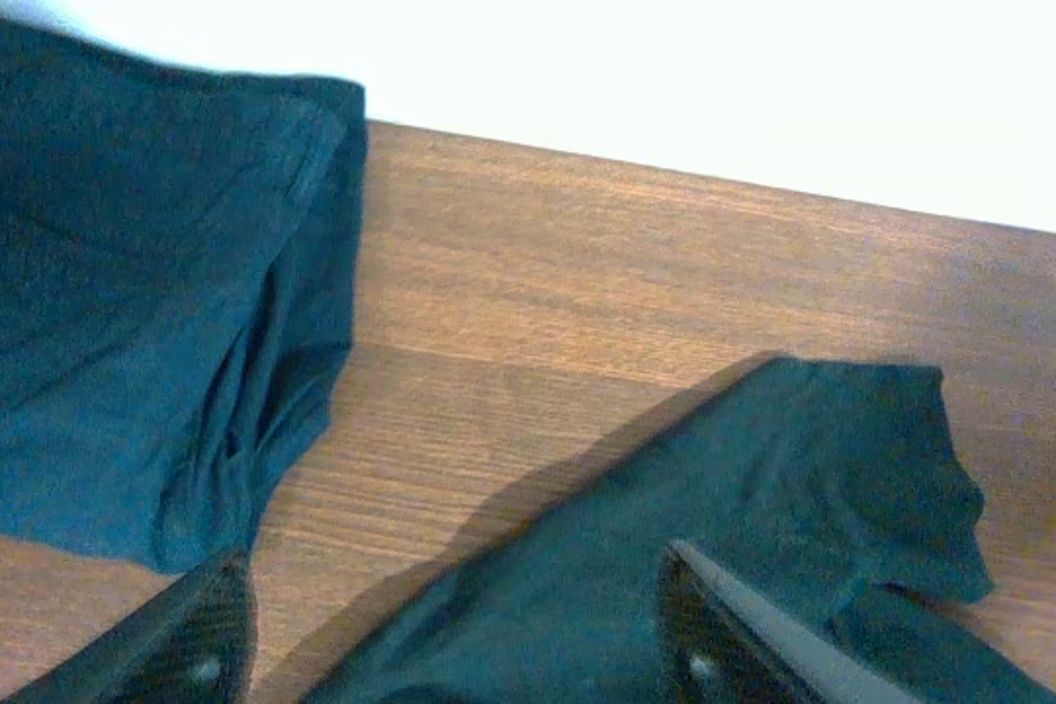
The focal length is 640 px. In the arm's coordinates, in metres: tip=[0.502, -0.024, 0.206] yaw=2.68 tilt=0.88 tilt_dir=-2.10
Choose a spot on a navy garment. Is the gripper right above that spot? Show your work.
Navy garment: at (98, 202)
Spot straight below the gripper: (414, 616)
Offset right in the image ~ -0.164 m
Offset up in the image ~ 0.183 m
Image right, in the arm's axes = (cos(yaw), sin(yaw)) = (cos(2.68), sin(2.68)) = (-0.895, 0.445)
Image up, in the arm's axes = (-sin(yaw), cos(yaw)) = (-0.445, -0.895)
Move = offset right * image right + offset up * image up = -0.164 * (-0.895, 0.445) + 0.183 * (-0.445, -0.895) = (0.065, -0.237) m
Target = tip + move = (0.502, -0.024) + (0.065, -0.237) = (0.567, -0.261) m
Length of the move = sqrt(0.065**2 + (-0.237)**2) = 0.246 m
Lined up (within 0.02 m)? 0.246 >= 0.02, so no
